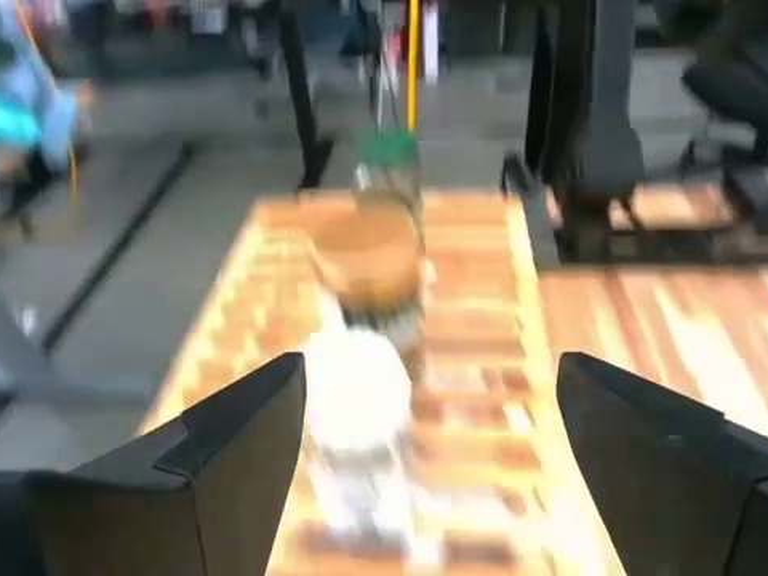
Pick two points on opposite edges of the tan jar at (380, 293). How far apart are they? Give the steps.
True size ≈ 5.0 cm
Opposite edges: (324, 295), (419, 292)
Size in pixels = √((419 - 324)² + (295 - 292)²) = 95 px
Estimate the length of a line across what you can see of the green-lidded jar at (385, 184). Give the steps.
True size ≈ 4.5 cm
Opposite edges: (354, 184), (418, 184)
Size in pixels = 418 - 354 = 64 px
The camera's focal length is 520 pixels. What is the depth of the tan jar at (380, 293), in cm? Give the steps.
Distance from the camera = focal length · true size / size in pixels = 520 · 5.0 / 95 = 27.4 cm
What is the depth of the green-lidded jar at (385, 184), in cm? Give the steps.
Distance from the camera = focal length · true size / size in pixels = 520 · 4.5 / 64 = 36.6 cm
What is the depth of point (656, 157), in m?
2.083
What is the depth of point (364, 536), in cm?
26.2
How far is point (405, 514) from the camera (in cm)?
26.8
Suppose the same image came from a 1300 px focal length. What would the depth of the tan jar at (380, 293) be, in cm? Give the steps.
Distance from the camera = focal length · true size / size in pixels = 1300 · 5.0 / 95 = 68.4 cm
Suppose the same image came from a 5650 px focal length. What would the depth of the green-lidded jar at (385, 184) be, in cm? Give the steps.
Distance from the camera = focal length · true size / size in pixels = 5650 · 4.5 / 64 = 397.3 cm
